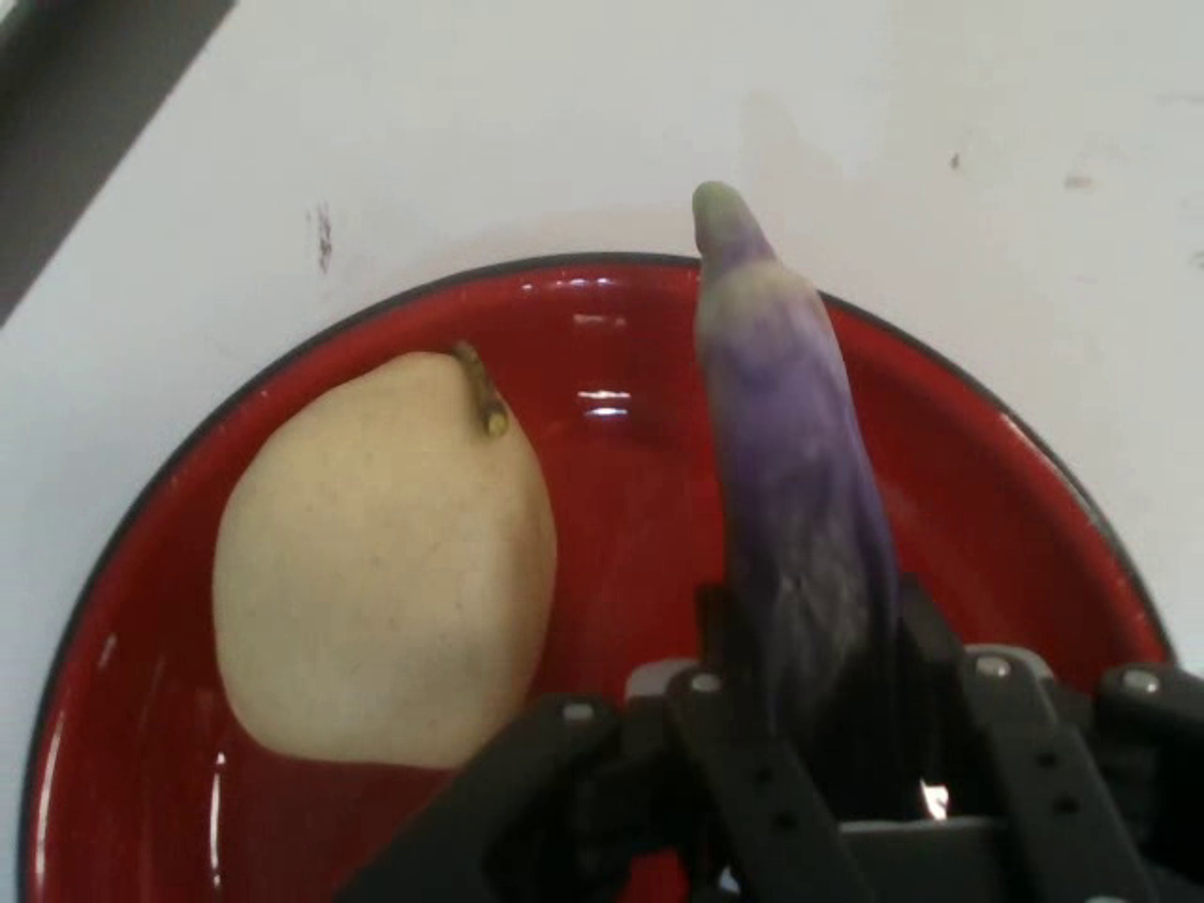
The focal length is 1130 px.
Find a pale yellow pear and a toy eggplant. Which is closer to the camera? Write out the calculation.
Pale yellow pear: pixel (386, 565), depth ≈ 21.7 cm
Toy eggplant: pixel (802, 501), depth ≈ 16.0 cm
Compare the depths: 16.0 < 21.7
Closer to the camera: toy eggplant
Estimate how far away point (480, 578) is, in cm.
21.9
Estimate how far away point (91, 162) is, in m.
0.31
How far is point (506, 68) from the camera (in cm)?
30.7
